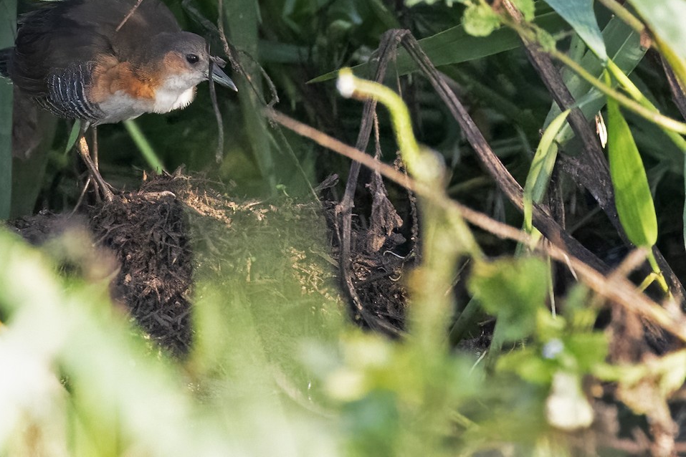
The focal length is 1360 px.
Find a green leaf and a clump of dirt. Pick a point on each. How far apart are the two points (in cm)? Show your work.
Green leaf: pixel (459, 47), depth ≈ 78.8 cm
Clump of dirt: pixel (235, 256), depth ≈ 74.9 cm
Difference across the image ≈ 17.6 cm
Depth difference = 78.8 - 74.9 = 3.9 cm
Distance = √(difference across the image² + depth difference²) = √(17.6² + 3.9²) = 18.0 cm
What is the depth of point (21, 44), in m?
0.991
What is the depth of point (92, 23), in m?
0.992
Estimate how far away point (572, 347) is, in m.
0.487
